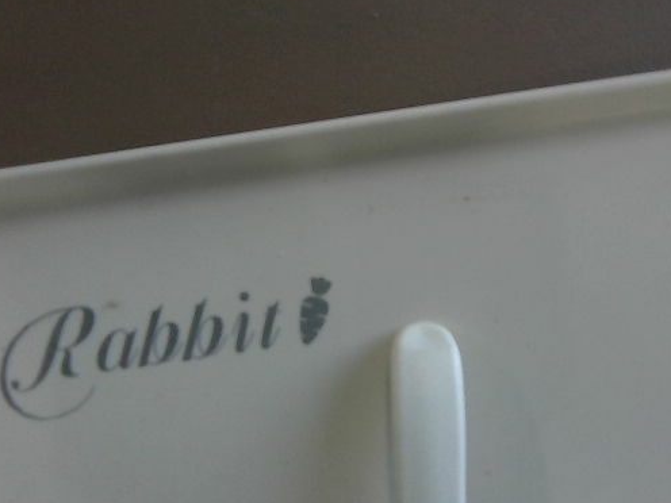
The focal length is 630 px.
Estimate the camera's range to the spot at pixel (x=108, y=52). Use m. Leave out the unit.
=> 0.167
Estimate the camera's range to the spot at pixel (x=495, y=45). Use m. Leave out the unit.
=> 0.159
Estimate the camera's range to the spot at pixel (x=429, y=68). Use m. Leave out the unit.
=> 0.160
